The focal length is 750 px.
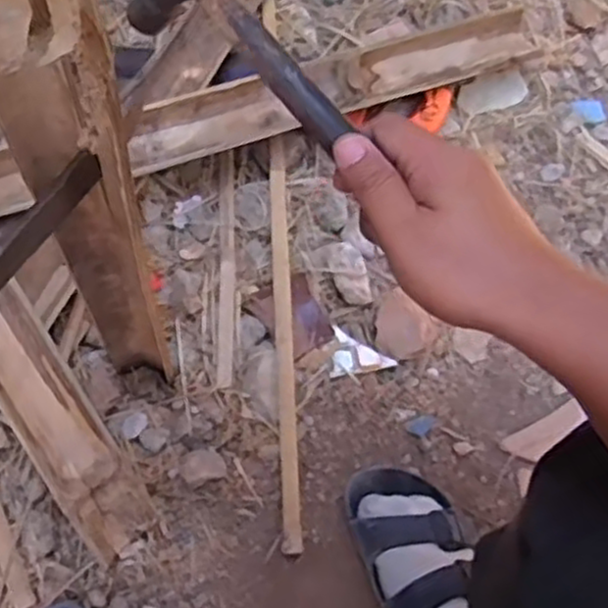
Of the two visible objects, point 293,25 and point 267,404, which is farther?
point 293,25

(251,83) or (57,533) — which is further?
(251,83)

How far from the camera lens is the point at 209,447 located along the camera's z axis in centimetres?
79.6

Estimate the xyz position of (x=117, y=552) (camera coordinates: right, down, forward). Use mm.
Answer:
(-183, 241, 742)

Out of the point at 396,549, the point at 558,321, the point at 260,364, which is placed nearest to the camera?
the point at 558,321

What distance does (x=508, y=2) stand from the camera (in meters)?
1.018

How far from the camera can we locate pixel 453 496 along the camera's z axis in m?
0.810

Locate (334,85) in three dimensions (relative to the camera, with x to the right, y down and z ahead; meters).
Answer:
(0.036, -0.259, 0.877)

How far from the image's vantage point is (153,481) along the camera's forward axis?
0.771 m

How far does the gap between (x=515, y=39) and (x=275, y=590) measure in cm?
70.7

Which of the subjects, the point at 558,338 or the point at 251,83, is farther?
the point at 251,83

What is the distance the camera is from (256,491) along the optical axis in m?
0.787

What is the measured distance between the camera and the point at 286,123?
870 millimetres

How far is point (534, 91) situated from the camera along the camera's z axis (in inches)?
38.59

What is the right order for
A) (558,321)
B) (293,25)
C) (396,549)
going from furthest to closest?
(293,25) → (396,549) → (558,321)

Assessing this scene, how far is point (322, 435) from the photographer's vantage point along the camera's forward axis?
814mm

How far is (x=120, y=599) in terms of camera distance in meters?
0.742

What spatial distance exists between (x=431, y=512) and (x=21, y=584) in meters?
0.405

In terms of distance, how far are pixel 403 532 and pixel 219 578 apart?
186 mm

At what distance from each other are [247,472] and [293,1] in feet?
2.038

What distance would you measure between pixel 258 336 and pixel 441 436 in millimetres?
220

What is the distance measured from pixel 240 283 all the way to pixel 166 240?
0.102 metres

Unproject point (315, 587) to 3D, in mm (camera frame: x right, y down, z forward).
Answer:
(9, 280, 779)
